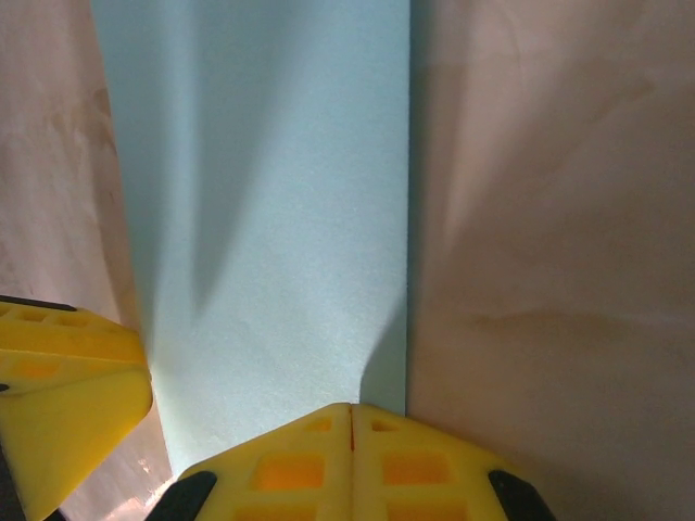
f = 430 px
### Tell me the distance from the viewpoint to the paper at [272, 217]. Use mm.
93 mm

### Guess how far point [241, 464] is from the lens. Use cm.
6.6 cm

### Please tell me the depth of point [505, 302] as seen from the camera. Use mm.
66 mm

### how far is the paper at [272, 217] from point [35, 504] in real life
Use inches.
3.5 in

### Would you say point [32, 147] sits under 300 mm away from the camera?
yes

